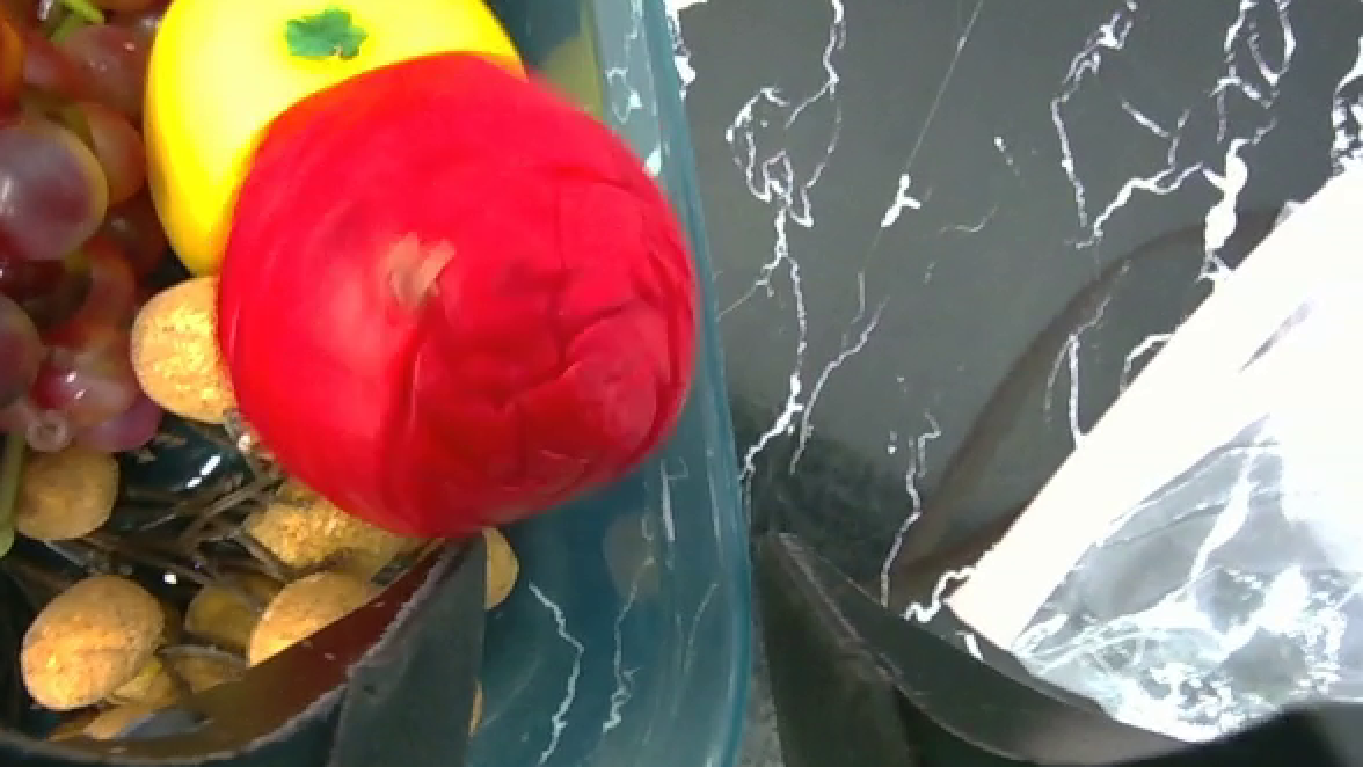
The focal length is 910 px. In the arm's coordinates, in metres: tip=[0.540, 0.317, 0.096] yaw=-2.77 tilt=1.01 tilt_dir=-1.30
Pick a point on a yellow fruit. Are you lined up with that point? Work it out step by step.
Yellow fruit: pixel (283, 19)
Where the gripper would land, going straight down: (575, 554)
Gap right in the image ≈ -0.054 m
Gap up in the image ≈ 0.082 m
Image right, in the arm's axes = (cos(yaw), sin(yaw)) = (cos(-2.77), sin(-2.77)) = (-0.932, -0.363)
Image up, in the arm's axes = (-sin(yaw), cos(yaw)) = (0.363, -0.932)
Move = gap right × image right + gap up × image up = -0.054 × (-0.932, -0.363) + 0.082 × (0.363, -0.932) = (0.080, -0.057) m
New position = tip + move = (0.540, 0.317) + (0.080, -0.057) = (0.620, 0.260) m
Length of the move = √(0.080² + (-0.057)²) = 0.098 m
Lined up (within 0.02 m)? 0.098 ≥ 0.02, so no
